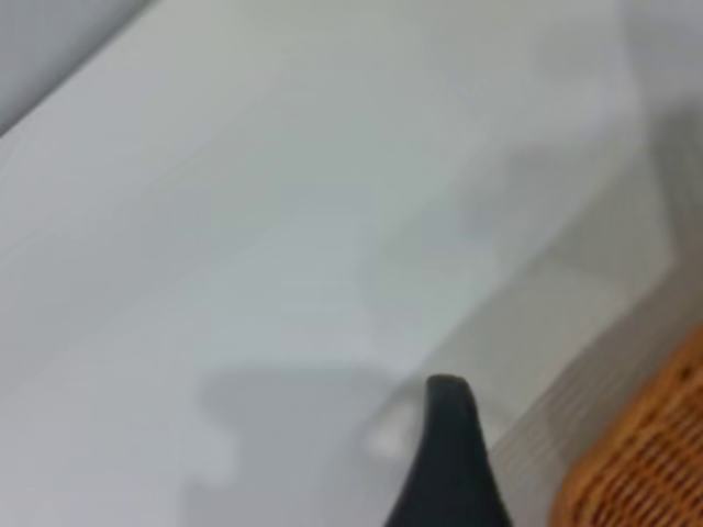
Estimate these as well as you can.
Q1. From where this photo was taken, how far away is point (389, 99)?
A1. roughly 37.9 centimetres

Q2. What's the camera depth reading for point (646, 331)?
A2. roughly 35.8 centimetres

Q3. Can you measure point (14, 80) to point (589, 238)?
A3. roughly 33.2 centimetres

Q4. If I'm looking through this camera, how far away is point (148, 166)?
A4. roughly 37.5 centimetres

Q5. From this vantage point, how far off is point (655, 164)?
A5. roughly 37.0 centimetres

